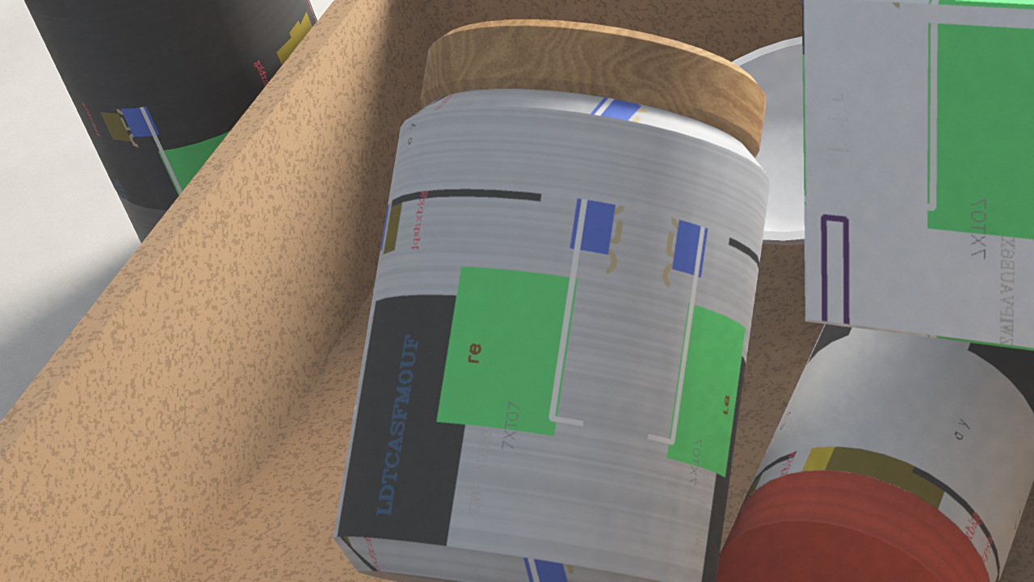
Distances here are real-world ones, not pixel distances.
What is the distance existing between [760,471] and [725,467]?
0.025m

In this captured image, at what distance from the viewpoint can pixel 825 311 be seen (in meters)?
0.453

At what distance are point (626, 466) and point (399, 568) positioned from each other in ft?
0.164

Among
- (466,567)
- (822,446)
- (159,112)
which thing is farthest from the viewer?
(159,112)

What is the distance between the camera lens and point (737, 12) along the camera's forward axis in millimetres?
665

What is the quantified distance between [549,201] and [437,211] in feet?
0.082

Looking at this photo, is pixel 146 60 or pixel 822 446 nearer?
pixel 822 446

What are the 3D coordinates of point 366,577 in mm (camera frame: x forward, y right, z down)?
(588, -38, 72)

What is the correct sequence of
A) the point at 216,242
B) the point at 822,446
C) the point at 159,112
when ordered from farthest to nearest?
the point at 159,112 → the point at 216,242 → the point at 822,446

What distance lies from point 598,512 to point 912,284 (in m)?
0.075

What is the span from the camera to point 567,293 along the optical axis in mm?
460

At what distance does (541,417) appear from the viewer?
45.6cm

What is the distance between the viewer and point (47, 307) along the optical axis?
0.740 meters

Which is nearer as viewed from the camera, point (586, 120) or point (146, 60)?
point (586, 120)

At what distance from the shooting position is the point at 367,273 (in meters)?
0.686

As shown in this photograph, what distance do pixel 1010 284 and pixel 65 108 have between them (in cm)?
48.8

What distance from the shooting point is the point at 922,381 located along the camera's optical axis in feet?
1.643

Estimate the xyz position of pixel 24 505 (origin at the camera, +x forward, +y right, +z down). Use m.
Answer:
(0.555, -0.117, 0.051)

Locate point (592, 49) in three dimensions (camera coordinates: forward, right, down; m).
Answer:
(0.471, 0.015, -0.049)

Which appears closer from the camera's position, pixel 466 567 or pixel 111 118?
pixel 466 567

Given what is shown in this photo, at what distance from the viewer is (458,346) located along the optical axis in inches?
18.22

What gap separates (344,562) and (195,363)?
0.219ft

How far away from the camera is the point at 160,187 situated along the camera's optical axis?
681mm
